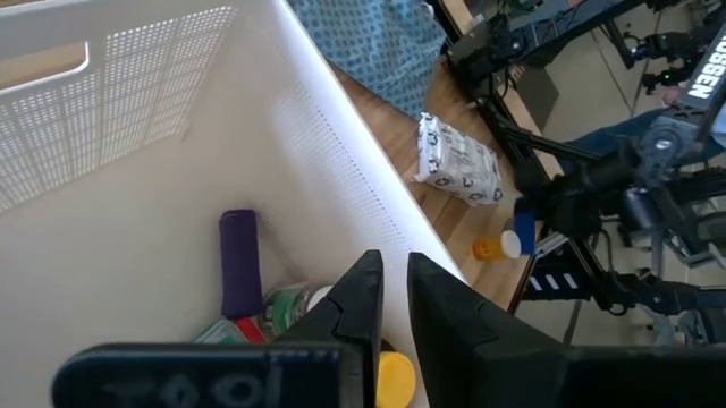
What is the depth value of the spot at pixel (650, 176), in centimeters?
About 49.8 centimeters
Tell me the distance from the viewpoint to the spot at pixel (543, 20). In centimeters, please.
About 59.5 centimeters
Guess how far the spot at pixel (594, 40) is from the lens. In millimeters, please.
About 3933 millimeters
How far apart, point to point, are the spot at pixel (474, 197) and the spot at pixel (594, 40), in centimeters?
About 440.4 centimeters
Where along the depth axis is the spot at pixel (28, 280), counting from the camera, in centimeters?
About 28.8 centimeters
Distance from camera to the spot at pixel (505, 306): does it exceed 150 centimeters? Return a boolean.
False
